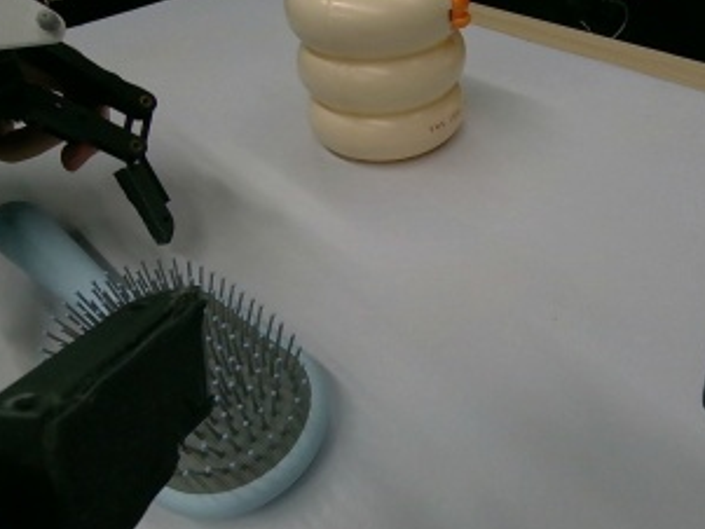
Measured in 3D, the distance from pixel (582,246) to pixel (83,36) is 55.5 centimeters.
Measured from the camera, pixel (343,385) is 21.1 centimeters away.
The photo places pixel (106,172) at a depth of 35.8 centimeters.
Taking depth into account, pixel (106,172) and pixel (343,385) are 24.4 centimeters apart.
